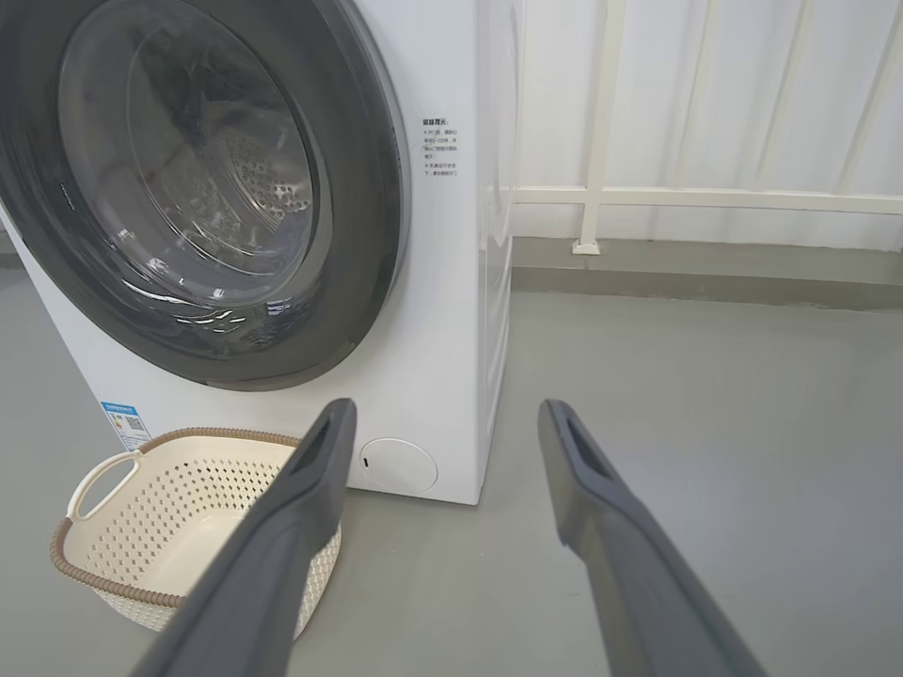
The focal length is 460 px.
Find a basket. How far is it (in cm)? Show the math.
Position in the image: (137, 548)
Endpoints: (96, 591), (214, 428)
Apparent size = √((214 - 96)² + (591 - 428)²) = 201 px
Actual size ≈ 21.8 cm
Depth = focal length × actual size / apparent size = 460 × 21.8 / 201 = 49.9 cm
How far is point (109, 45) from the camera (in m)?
0.409
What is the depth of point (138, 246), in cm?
51.9
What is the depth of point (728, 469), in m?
0.648
